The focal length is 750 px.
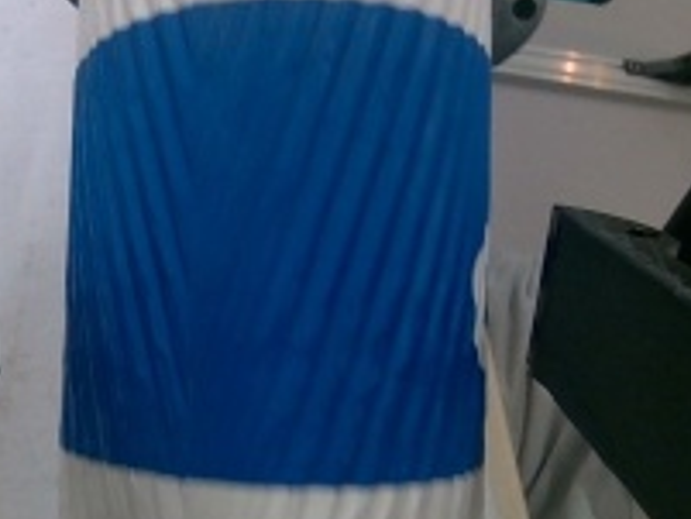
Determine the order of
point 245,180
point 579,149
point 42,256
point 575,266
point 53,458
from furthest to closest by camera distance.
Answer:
1. point 579,149
2. point 42,256
3. point 53,458
4. point 575,266
5. point 245,180

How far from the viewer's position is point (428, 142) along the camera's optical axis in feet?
0.30

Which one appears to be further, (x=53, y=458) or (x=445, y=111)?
(x=53, y=458)

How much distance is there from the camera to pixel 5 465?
19.3cm

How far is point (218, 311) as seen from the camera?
8.3cm

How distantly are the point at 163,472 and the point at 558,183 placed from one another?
109.3 cm

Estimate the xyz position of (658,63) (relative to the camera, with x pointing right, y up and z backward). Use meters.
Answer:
(0.493, 0.318, -1.314)

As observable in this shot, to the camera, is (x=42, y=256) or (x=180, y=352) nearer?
(x=180, y=352)

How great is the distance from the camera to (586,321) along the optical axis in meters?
0.10

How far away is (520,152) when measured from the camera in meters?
1.14

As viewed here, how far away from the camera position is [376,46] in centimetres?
8.7

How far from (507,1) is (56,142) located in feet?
0.60

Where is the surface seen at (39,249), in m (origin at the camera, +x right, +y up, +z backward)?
(-0.100, 0.003, -0.232)

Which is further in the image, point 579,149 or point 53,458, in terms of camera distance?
point 579,149

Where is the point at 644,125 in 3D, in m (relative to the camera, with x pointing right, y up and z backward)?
(0.445, 0.206, -1.240)

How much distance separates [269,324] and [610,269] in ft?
0.14

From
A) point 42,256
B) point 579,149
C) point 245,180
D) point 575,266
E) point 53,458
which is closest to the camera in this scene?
point 245,180

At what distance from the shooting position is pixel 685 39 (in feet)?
4.55

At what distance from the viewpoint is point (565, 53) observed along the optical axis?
4.250 ft

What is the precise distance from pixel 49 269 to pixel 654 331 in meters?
0.19

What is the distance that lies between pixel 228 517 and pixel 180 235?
32 millimetres

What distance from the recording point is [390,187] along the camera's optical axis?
0.287 feet

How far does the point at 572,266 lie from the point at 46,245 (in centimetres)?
17.9
